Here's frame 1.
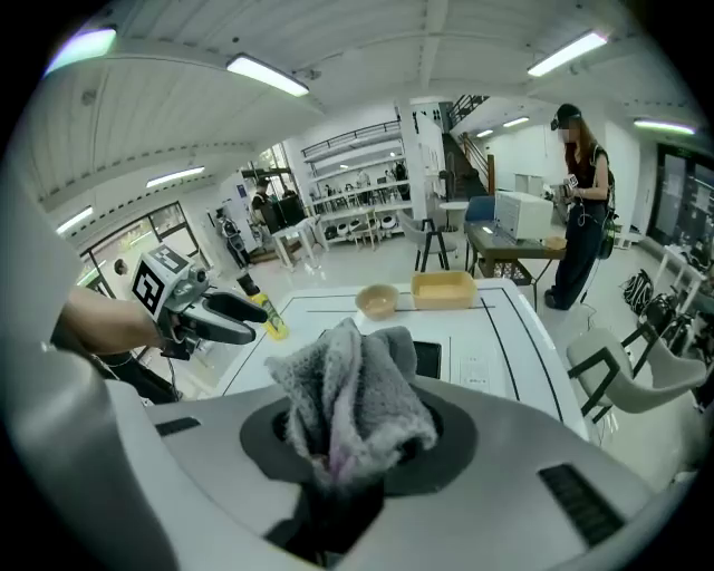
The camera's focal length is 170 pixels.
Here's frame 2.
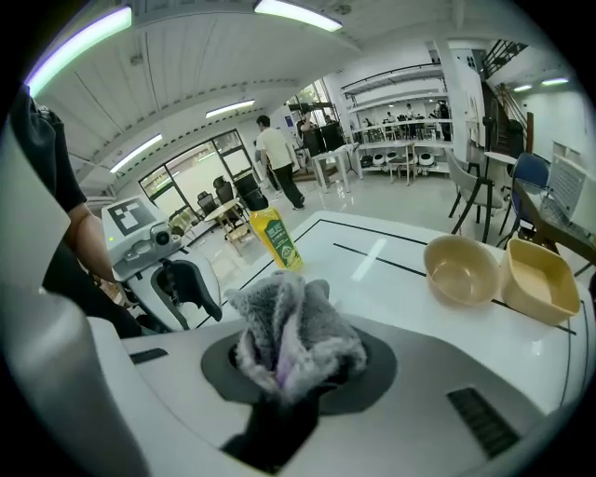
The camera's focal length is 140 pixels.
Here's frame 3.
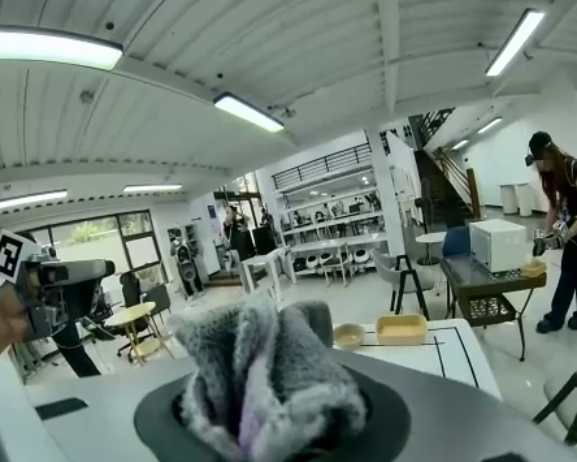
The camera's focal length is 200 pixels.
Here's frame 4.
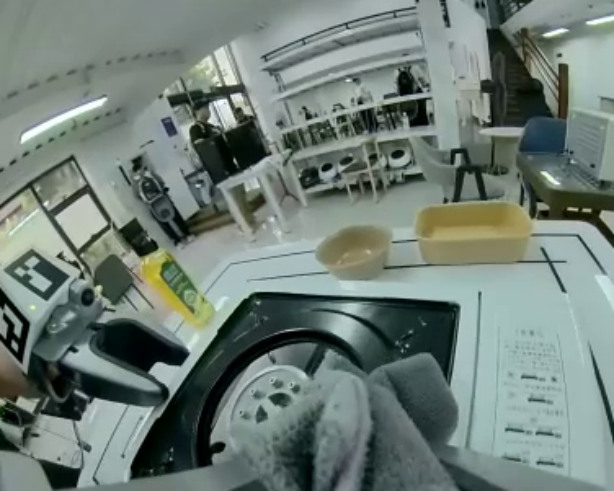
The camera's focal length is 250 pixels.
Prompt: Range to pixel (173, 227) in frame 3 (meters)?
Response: 5.09

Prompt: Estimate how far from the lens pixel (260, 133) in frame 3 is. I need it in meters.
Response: 3.52

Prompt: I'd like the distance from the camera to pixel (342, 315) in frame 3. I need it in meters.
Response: 2.30

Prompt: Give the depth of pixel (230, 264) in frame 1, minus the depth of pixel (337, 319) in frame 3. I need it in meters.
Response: 1.92

